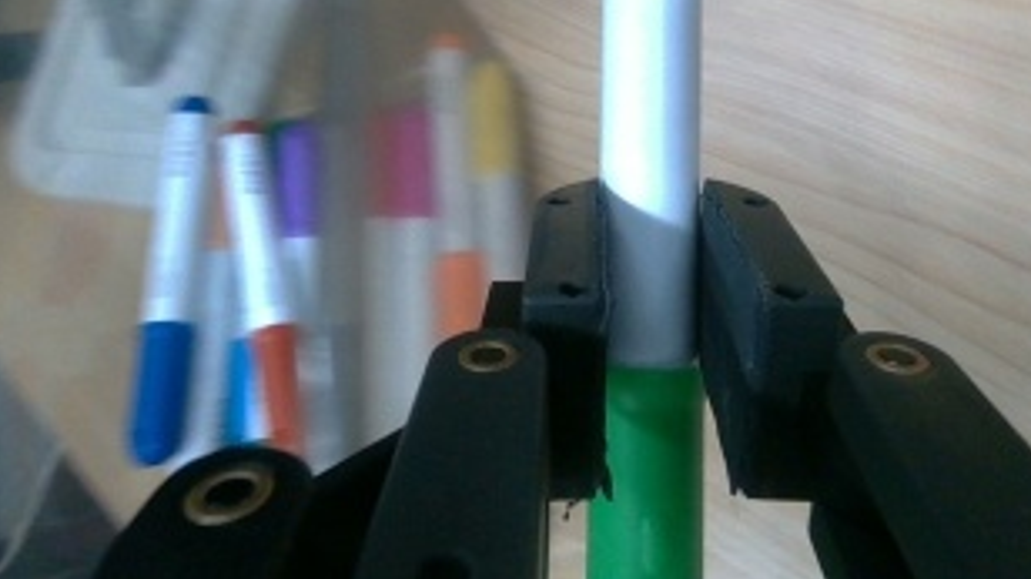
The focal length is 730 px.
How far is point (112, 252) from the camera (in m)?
0.34
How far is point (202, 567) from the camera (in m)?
0.05
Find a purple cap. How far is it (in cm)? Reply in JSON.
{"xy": [296, 138], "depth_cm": 28.5}
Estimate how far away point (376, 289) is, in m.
0.26
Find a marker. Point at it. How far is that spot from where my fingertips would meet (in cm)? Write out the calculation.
Where the fingertips would meet: at (635, 255), depth ≈ 11.2 cm
Marker: at (182, 189), depth ≈ 26.9 cm
Forward = object depth − fingertip depth = 26.9 − 11.2 = 15.7 cm
Right of the fingertips ≈ -15.6 cm
Down from the fingertips ≈ -1.5 cm
Total distance = √(forward² + right² + down²) = √(15.7² + (-15.6)² + (-1.5)²) = 22.2 cm
